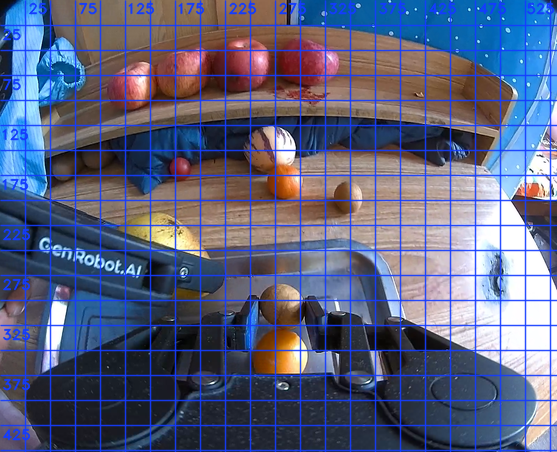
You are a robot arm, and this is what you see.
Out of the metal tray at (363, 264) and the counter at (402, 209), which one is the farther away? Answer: the counter
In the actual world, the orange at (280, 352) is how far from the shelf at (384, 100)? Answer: 277mm
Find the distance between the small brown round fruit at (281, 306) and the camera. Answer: 132mm
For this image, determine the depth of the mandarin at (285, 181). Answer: 235mm
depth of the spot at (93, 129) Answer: 245mm
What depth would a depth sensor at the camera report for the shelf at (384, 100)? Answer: 259mm
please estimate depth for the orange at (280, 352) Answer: 136mm
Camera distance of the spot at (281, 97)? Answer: 255mm
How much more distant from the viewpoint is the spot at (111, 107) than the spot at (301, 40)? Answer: 38mm
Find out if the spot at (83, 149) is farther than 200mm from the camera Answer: yep
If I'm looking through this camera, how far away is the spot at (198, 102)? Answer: 256mm
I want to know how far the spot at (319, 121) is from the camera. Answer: 269mm
